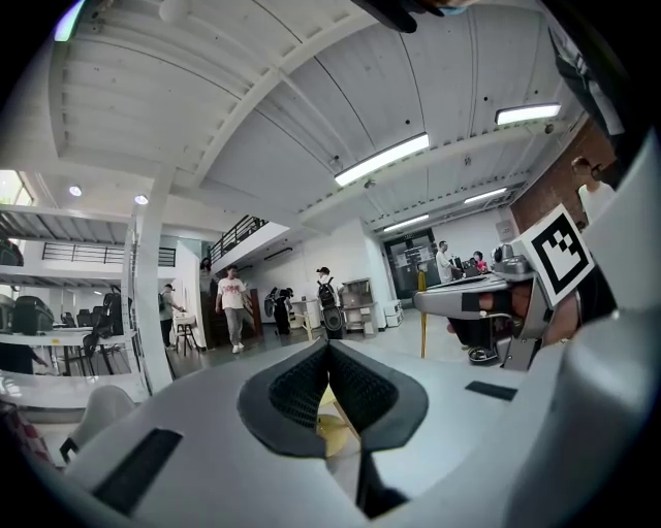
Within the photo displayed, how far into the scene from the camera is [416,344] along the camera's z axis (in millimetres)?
2200

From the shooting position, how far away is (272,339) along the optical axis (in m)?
3.45

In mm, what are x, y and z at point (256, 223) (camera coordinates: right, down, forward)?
(-2202, -1260, 4463)

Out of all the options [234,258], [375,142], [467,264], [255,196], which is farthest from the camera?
[234,258]

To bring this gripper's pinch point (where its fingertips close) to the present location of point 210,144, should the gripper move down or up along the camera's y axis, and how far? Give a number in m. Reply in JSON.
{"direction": "up", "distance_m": 1.360}

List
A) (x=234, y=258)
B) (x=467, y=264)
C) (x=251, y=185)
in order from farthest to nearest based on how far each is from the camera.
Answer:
(x=234, y=258)
(x=467, y=264)
(x=251, y=185)

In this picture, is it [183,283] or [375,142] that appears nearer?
[375,142]

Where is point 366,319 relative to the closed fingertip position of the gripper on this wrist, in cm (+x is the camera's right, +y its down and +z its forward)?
(83.2, 117.8, 320.0)

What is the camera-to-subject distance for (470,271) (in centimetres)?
238.0

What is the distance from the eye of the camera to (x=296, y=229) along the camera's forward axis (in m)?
3.48

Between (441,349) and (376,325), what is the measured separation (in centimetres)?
170.5

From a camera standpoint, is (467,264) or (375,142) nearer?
(375,142)

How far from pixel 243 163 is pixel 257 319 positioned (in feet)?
12.58

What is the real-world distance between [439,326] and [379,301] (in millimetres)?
1449

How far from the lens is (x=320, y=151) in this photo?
5.740 feet

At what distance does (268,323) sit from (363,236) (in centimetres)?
454.1

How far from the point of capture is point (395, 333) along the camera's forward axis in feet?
9.86

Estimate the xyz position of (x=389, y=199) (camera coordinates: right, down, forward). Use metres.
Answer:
(1.420, -1.498, 3.313)

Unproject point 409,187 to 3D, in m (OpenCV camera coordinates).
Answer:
(1.705, -1.625, 2.868)

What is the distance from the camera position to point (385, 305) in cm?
370.7

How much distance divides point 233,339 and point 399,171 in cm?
423.6

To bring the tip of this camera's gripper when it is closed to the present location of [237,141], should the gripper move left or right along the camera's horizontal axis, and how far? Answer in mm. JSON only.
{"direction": "left", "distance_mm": 1033}

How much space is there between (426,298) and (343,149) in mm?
2233

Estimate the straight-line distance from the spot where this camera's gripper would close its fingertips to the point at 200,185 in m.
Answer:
2.54

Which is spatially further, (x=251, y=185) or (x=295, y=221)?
(x=295, y=221)

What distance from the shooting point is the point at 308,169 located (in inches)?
81.04

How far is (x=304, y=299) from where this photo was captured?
4.68m
